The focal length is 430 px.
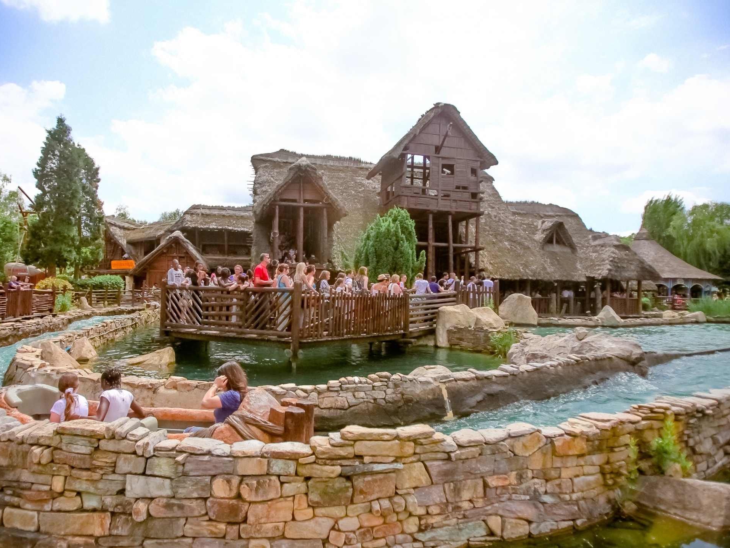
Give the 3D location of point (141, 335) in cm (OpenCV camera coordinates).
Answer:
(-832, 228, 1554)

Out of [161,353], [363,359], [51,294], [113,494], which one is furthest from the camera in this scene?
[51,294]

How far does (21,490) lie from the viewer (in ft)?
11.3

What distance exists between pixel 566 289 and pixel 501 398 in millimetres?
22755

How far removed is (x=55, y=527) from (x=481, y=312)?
13.6 metres

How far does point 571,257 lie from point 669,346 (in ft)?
44.2

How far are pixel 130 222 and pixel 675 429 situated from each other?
4523 cm

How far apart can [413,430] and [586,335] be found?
9.95m

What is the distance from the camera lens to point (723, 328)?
20.5 metres

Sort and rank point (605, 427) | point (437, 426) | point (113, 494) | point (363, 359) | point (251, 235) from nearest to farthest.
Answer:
point (113, 494)
point (605, 427)
point (437, 426)
point (363, 359)
point (251, 235)

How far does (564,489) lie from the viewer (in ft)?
15.2

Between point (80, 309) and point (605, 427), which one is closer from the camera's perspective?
point (605, 427)

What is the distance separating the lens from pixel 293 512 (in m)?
3.63

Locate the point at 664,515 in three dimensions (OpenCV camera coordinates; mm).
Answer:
(3053, 2475, 4626)

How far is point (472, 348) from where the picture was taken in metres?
14.2

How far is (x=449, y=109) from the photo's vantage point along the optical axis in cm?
2329

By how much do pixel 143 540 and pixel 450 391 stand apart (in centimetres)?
574

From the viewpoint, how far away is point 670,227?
42.3 m

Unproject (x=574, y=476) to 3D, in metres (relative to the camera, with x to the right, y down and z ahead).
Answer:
(2.19, 2.13, 4.70)

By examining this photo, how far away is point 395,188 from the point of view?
23.7 m

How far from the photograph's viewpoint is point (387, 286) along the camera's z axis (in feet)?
44.4

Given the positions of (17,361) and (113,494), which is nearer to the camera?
(113,494)

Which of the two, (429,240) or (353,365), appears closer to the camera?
(353,365)
